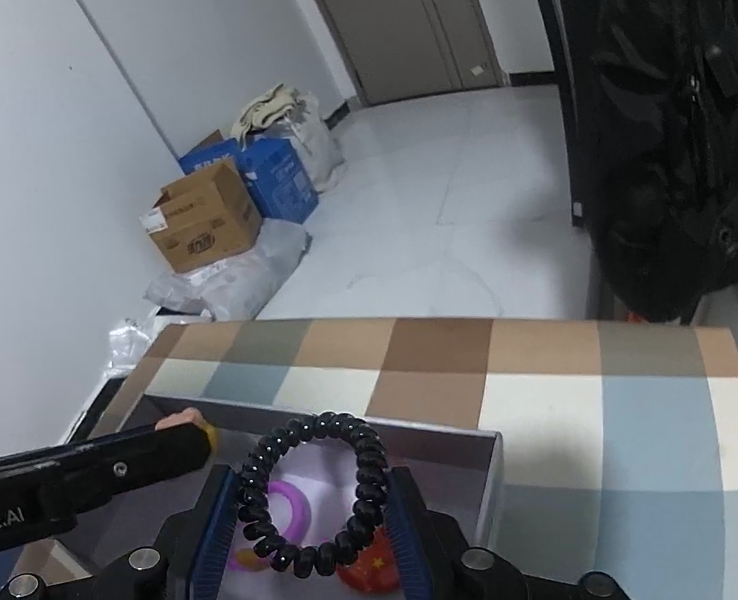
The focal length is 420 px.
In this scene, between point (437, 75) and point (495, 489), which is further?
point (437, 75)

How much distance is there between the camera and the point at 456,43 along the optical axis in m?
1.915

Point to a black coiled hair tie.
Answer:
(307, 494)

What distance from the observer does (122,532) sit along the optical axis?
163 mm

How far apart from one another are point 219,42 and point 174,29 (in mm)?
240

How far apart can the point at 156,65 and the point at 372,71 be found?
4.492 ft

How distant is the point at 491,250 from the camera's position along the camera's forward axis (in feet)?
3.241

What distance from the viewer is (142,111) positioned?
107.1cm

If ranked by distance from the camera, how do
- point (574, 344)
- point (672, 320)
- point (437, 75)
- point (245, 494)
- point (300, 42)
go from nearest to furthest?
point (245, 494) < point (574, 344) < point (672, 320) < point (300, 42) < point (437, 75)

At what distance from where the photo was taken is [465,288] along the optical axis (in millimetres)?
918

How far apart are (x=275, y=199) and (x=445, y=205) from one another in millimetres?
503

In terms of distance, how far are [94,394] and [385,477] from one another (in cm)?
109.9

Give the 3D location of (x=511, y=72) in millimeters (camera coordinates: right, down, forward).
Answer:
(780, -1229, 1934)

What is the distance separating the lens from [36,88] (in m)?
0.740

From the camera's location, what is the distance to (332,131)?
6.942 feet

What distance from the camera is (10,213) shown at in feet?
2.351

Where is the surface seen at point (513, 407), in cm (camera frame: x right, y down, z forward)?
(7.2, 5.0, 19.5)

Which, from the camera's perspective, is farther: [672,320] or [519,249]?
[519,249]
